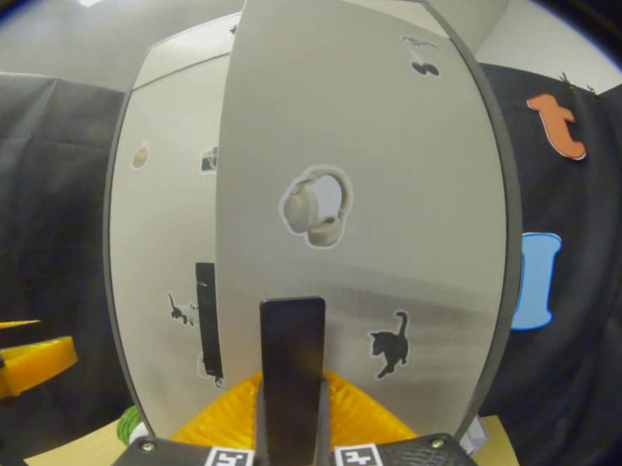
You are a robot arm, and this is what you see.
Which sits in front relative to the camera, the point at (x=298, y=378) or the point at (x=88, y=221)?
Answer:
point at (x=298, y=378)
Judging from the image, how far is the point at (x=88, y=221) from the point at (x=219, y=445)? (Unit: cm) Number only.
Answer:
78.5
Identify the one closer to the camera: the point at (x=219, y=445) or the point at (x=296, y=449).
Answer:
point at (x=219, y=445)
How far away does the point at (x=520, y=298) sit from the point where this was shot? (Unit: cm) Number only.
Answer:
33.4
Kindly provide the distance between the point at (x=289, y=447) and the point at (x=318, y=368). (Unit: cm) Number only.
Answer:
5.4
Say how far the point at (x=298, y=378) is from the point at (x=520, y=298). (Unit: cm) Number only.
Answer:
41.5
